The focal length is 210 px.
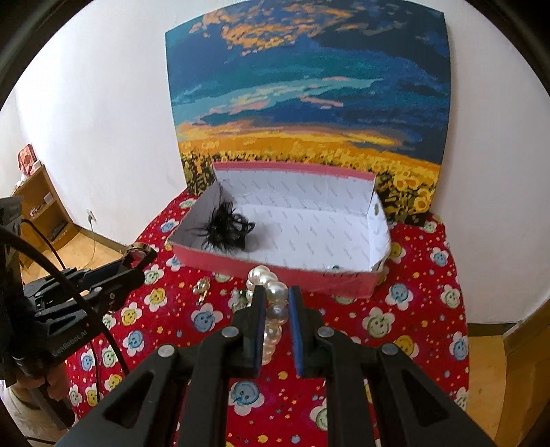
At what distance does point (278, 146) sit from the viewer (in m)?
0.324

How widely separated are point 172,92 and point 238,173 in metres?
0.230

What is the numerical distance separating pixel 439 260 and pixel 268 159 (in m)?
0.327

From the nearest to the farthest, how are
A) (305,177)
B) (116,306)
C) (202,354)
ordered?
1. (202,354)
2. (116,306)
3. (305,177)

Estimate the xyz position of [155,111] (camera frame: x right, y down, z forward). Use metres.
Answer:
(-0.298, -0.314, 0.391)

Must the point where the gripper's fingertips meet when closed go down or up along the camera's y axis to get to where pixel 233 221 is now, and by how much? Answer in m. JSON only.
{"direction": "up", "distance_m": 0.060}

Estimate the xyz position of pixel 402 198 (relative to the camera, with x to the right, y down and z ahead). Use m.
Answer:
(0.210, -0.065, 0.300)

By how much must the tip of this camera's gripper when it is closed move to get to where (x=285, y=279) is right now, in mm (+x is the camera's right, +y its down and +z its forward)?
(10, 9, 106)

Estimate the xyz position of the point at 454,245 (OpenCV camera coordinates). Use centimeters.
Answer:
(40.5, 1.6, 34.9)

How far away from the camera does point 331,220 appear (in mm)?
337

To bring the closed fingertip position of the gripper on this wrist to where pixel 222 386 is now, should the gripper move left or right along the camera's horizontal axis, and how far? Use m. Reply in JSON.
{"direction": "left", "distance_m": 0.016}

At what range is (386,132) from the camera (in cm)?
25.0

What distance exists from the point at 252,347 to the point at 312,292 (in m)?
0.190

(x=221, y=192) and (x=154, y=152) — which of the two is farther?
(x=154, y=152)

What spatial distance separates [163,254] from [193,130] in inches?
9.52

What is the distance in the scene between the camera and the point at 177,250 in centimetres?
27.1

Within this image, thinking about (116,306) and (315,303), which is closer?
(116,306)

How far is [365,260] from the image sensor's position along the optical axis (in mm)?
272

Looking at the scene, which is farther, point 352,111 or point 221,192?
point 221,192

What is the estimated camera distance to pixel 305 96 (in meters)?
0.259

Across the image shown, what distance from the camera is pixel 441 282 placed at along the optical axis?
0.742 feet

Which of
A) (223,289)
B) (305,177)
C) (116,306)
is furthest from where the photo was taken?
(305,177)

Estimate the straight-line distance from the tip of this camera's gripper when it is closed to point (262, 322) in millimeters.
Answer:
47

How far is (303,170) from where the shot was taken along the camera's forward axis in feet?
1.024

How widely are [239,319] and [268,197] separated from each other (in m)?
0.311

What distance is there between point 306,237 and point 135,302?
0.278m

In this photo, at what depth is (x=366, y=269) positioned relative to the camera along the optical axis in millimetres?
260
